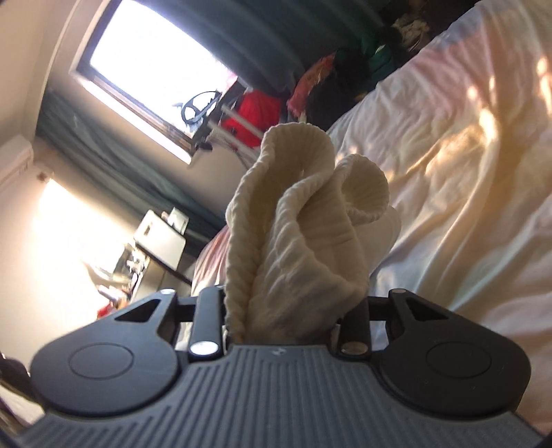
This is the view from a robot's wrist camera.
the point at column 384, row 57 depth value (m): 0.90
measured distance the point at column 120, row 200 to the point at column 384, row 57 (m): 2.28
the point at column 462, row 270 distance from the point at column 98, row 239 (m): 2.26
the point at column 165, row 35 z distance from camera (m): 1.36
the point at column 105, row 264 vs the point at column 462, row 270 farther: point at column 105, row 264
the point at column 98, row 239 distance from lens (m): 1.71
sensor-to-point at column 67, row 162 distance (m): 1.76
